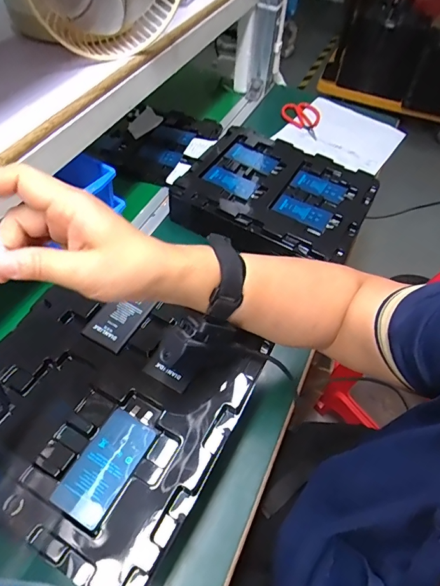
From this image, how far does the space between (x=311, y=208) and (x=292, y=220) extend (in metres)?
0.043

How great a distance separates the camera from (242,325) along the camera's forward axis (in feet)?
1.164

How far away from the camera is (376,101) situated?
1.892 metres

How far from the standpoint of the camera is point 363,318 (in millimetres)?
344

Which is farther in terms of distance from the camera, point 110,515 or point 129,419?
point 129,419

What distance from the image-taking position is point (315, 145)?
814mm

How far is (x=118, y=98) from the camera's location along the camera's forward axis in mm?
502

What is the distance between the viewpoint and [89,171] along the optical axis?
53.8 centimetres

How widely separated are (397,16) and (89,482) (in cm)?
231.3

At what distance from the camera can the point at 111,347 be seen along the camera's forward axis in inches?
14.78

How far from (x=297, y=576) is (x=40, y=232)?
0.330 metres

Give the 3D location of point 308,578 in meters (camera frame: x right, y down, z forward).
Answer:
(0.067, 0.216, 0.298)

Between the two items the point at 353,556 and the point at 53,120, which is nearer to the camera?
the point at 353,556

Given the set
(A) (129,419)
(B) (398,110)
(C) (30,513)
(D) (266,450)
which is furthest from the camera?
(B) (398,110)

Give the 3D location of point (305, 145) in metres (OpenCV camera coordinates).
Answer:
(0.178, -0.307, 0.823)

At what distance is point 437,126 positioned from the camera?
1.972 meters

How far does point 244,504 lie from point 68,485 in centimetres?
19.0

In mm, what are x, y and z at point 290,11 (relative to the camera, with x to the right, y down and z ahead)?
(414, -1662, 2327)

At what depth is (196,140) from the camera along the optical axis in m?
0.755

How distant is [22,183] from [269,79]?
789mm

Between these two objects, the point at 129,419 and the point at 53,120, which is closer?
the point at 129,419

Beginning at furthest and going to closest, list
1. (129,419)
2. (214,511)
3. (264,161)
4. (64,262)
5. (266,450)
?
(264,161) → (266,450) → (214,511) → (129,419) → (64,262)

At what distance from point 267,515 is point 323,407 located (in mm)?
749
